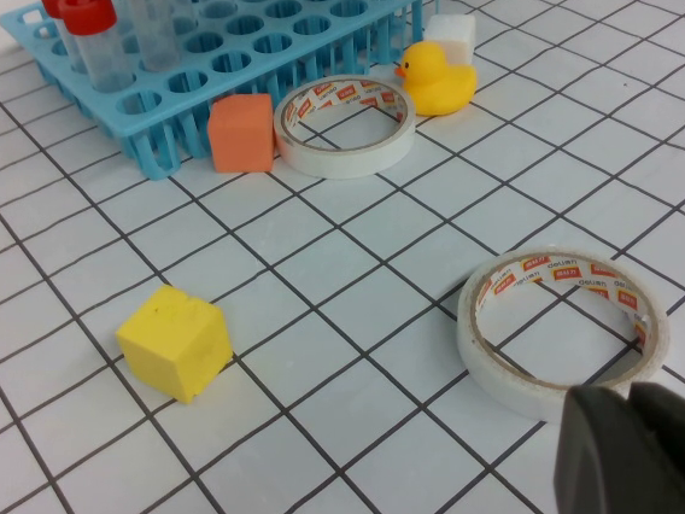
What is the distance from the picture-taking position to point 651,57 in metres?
0.526

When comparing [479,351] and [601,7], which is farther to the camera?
[601,7]

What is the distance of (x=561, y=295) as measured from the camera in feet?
1.216

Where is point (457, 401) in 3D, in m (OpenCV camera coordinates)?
(0.051, 0.065, 0.330)

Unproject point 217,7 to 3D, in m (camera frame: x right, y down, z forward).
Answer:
(-0.088, -0.175, 0.517)

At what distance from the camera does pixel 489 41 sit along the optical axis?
21.91 inches

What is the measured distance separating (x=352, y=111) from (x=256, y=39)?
79 mm

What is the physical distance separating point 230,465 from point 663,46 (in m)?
0.431

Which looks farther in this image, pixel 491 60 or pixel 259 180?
pixel 491 60

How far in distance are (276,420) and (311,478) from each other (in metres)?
0.033

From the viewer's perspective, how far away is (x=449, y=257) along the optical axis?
1.298 feet

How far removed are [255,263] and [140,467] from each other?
0.420ft

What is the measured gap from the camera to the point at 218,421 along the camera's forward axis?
1.078ft

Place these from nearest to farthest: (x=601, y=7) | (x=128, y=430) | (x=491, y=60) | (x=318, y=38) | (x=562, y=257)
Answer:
(x=128, y=430) < (x=562, y=257) < (x=318, y=38) < (x=491, y=60) < (x=601, y=7)

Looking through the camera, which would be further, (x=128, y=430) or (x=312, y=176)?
(x=312, y=176)

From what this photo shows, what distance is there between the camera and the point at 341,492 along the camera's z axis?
301 millimetres

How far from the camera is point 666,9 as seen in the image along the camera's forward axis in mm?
576

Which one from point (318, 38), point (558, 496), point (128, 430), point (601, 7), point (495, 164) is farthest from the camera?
point (601, 7)

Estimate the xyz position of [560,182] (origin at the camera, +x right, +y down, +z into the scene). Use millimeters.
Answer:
(128, -44, 434)

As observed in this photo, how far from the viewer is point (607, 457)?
0.090m

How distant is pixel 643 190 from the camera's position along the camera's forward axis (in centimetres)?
42.4

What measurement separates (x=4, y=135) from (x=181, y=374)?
0.283 metres

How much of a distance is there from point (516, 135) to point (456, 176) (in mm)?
57
